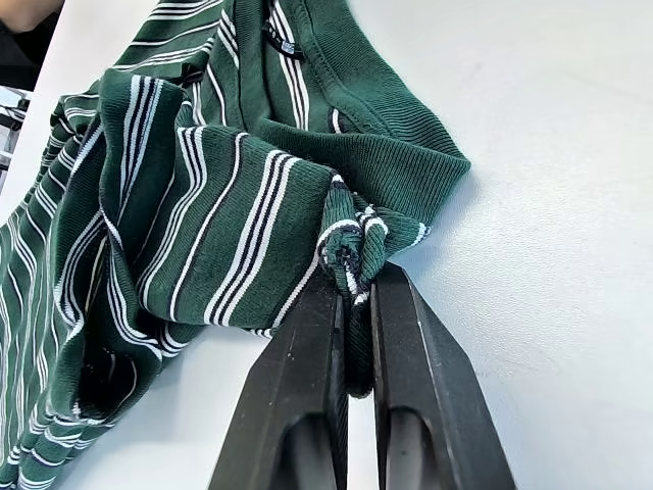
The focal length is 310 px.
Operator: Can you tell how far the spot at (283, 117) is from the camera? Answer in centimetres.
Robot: 14.2
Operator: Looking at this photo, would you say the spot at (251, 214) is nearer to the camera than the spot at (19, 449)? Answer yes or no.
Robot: Yes
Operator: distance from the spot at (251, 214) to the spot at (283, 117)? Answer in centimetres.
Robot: 5.7
